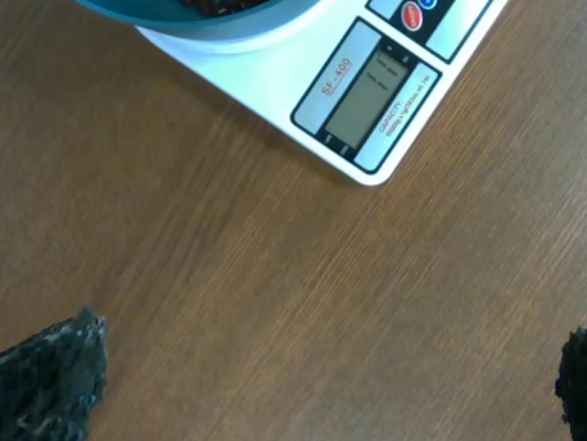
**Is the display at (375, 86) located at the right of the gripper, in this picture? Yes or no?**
Yes.

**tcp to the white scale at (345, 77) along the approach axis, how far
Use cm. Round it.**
19 cm.

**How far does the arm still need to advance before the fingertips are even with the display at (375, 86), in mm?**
192 mm.

